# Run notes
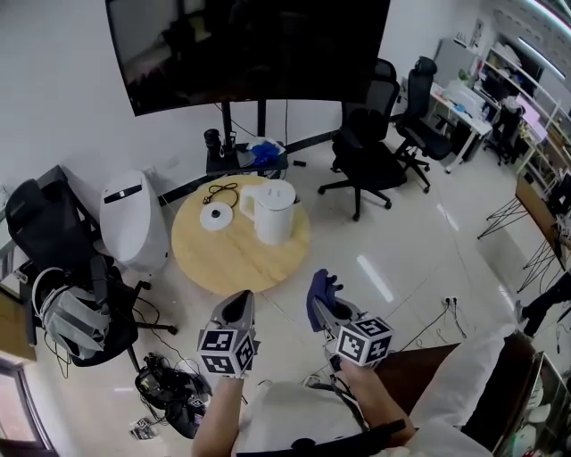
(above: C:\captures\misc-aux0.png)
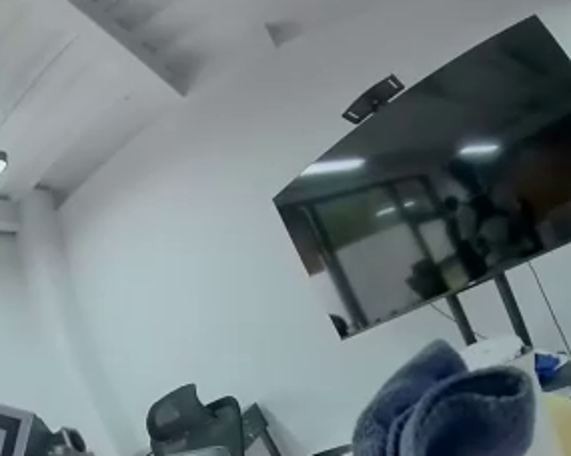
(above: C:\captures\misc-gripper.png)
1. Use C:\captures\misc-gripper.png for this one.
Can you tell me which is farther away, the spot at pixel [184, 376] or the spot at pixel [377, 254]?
The spot at pixel [184, 376]
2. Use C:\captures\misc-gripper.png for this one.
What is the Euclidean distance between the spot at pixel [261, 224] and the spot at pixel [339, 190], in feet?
2.1 ft
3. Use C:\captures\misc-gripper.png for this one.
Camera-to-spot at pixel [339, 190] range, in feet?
3.9 ft
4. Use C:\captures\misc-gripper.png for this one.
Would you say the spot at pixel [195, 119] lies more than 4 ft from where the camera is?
Yes
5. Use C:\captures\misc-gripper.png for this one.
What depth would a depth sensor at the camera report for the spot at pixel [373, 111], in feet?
3.8 ft
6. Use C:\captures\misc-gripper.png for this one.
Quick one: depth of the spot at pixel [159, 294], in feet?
6.1 ft
